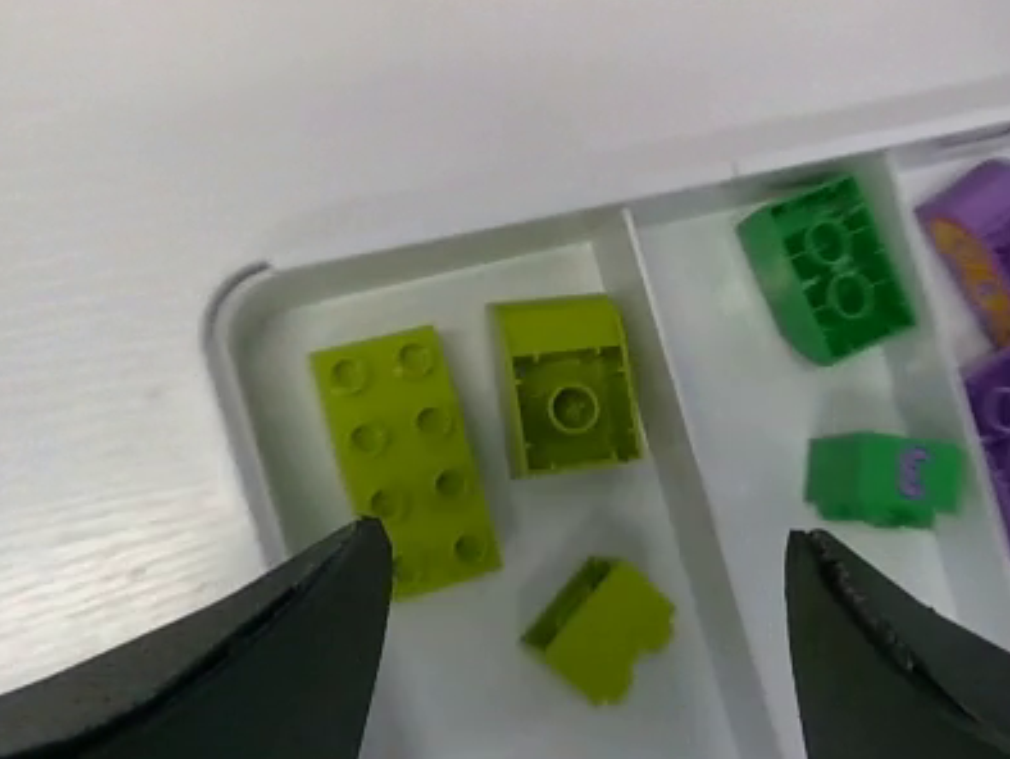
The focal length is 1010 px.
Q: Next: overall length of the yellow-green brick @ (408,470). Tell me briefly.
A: Physically, the yellow-green brick @ (408,470) is about 2.5 in in length.
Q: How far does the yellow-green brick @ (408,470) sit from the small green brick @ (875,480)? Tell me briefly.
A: Straight-line distance, the small green brick @ (875,480) to the yellow-green brick @ (408,470): 4.8 in.
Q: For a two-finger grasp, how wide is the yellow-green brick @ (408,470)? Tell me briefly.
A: The yellow-green brick @ (408,470) is approximately 1.3 in in width.
